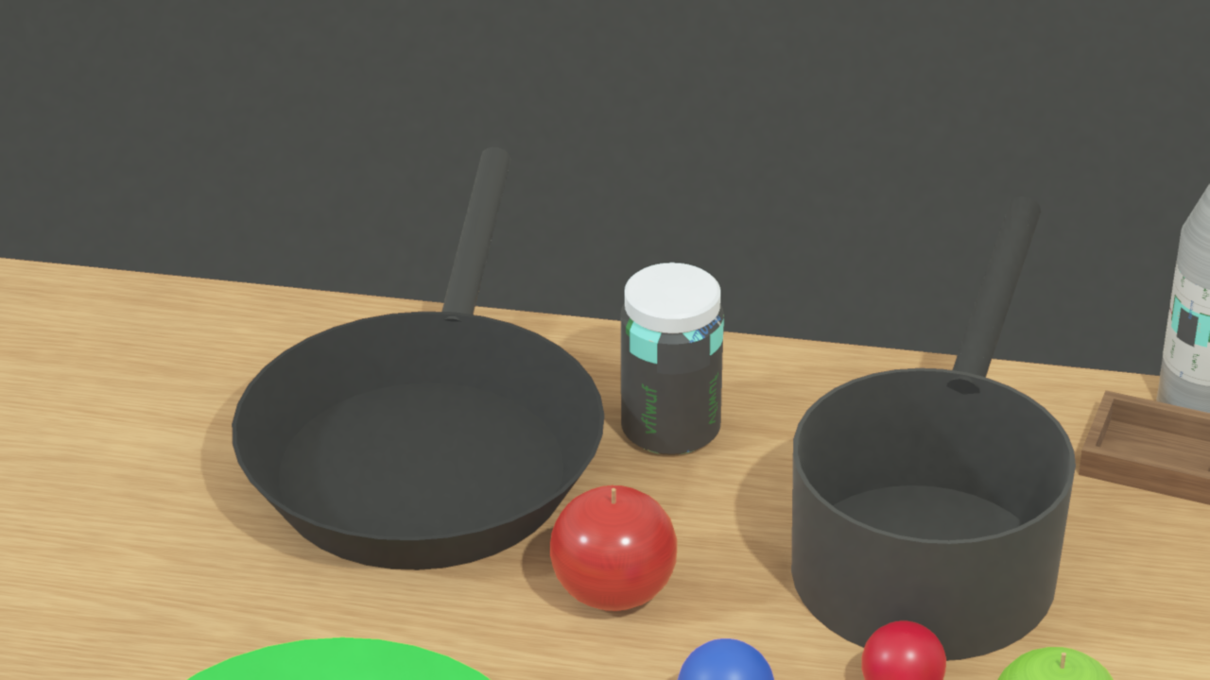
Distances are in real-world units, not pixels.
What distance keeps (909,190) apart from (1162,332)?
42.1 cm

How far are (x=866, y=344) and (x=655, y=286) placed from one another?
5.052 feet

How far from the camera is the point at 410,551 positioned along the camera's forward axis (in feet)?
5.452

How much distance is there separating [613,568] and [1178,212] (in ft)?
6.651

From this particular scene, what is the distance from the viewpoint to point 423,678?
158.9cm

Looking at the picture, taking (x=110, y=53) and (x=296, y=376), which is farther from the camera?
(x=110, y=53)

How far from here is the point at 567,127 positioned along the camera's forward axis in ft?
11.986

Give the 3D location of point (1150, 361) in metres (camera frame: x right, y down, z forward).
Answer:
(0.651, 0.025, 3.222)

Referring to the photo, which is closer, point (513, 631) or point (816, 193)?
point (513, 631)

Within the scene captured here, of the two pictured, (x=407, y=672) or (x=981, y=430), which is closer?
(x=407, y=672)

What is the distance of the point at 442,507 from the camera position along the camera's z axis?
1734 mm

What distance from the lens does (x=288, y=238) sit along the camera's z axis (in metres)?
3.441

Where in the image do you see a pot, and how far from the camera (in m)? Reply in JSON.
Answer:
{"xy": [935, 487], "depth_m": 1.748}

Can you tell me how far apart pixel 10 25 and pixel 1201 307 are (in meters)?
2.513

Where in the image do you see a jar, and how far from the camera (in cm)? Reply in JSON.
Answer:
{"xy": [671, 359], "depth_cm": 172.9}

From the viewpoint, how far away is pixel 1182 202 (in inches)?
137.75

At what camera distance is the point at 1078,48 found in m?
3.818

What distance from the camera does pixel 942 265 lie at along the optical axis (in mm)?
3385

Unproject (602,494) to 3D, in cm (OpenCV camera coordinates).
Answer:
(-0.1, 9.4, 164.0)
